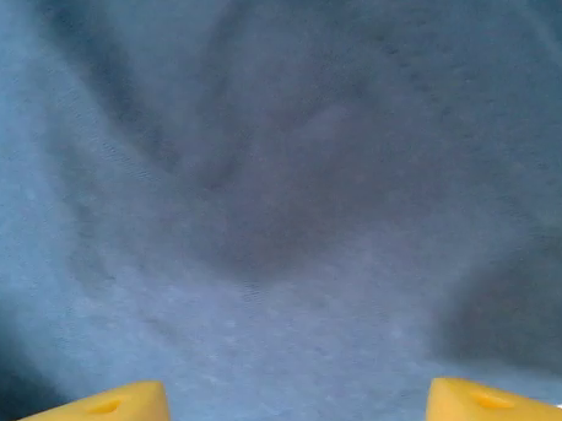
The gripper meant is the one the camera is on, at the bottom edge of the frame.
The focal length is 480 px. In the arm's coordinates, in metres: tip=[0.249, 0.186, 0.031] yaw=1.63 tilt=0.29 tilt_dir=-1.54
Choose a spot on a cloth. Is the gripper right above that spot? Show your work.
Cloth: pixel (291, 174)
Going straight down, the gripper lands at: (321, 335)
Offset right in the picture ≈ -0.007 m
Offset up in the picture ≈ 0.039 m
Picture right, in the arm's axes = (cos(yaw), sin(yaw)) = (cos(1.63), sin(1.63)) = (-0.059, 0.998)
Picture up, in the arm's axes = (-sin(yaw), cos(yaw)) = (-0.998, -0.059)
Move = offset right × picture right + offset up × picture up = -0.007 × (-0.059, 0.998) + 0.039 × (-0.998, -0.059) = (-0.039, -0.009) m
New position = tip + move = (0.249, 0.186) + (-0.039, -0.009) = (0.210, 0.177) m
Length of the move = √((-0.039)² + (-0.009)²) = 0.040 m
Lined up (within 0.02 m)? 0.040 ≥ 0.02, so no
